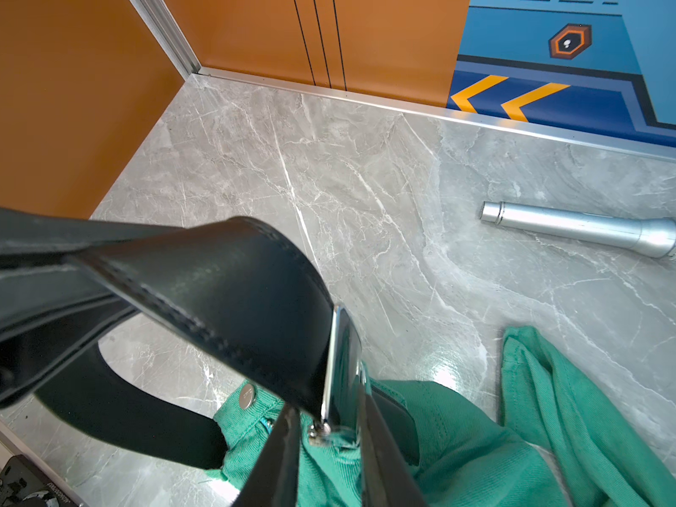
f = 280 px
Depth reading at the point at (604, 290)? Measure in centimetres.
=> 37.3 cm
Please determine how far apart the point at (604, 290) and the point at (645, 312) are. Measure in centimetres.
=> 4.3 cm
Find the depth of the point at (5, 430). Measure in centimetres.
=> 43.1 cm
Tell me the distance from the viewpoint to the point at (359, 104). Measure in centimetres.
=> 54.2 cm
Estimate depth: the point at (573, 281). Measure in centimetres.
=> 38.2 cm
